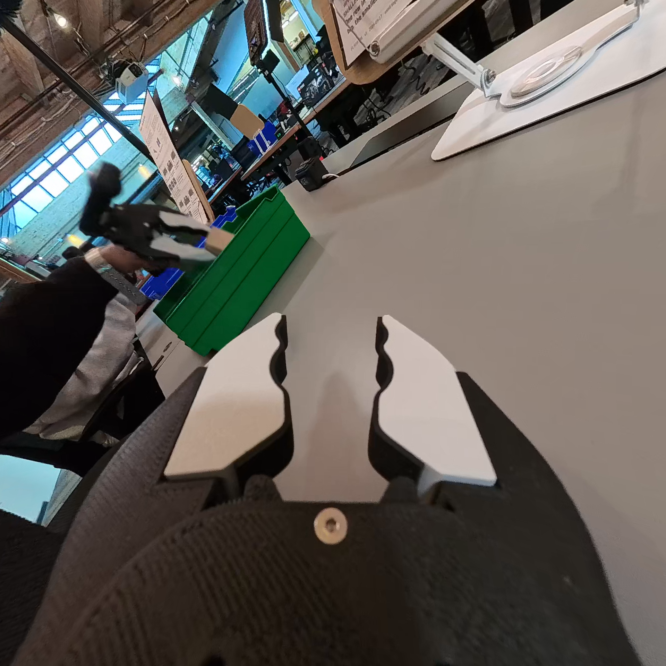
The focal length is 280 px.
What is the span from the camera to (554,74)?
289 mm

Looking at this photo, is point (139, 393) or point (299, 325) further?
point (139, 393)

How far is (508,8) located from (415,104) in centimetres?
386.2

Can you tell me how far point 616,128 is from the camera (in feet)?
0.702

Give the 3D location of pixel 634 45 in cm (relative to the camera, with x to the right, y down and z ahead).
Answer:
(26.7, -25.5, 24.8)

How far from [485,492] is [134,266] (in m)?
0.566

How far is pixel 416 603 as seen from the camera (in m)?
0.042

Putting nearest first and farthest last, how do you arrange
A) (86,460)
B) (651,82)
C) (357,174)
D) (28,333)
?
1. (651,82)
2. (28,333)
3. (357,174)
4. (86,460)

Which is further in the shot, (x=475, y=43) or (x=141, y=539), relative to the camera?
(x=475, y=43)

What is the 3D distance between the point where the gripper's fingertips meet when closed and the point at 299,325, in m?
0.211

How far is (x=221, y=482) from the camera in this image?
0.062 meters

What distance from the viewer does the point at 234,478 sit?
0.064 metres

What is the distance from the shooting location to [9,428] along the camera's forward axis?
1.319 feet

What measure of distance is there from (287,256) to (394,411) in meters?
0.450

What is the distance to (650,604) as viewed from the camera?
0.305ft

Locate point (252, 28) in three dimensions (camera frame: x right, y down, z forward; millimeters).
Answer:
(-456, -1717, 1575)

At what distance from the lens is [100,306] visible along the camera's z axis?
0.477 metres

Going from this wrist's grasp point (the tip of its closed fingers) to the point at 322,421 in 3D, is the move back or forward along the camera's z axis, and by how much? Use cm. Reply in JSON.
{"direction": "forward", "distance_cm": 9.0}

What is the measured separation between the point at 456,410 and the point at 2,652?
1.026ft

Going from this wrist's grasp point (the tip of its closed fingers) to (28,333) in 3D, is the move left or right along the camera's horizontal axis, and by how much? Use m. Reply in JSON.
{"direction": "left", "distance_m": 0.447}

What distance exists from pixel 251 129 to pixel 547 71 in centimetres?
280.2

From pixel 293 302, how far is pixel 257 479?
35.3 centimetres

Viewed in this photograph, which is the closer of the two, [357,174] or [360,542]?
[360,542]

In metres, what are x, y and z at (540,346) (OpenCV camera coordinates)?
(0.119, 0.007, 0.161)

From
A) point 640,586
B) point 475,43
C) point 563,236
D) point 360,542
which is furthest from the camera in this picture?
point 475,43

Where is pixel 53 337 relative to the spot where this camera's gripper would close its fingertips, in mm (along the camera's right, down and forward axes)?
(-431, 14, 285)

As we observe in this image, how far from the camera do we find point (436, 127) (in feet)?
1.423
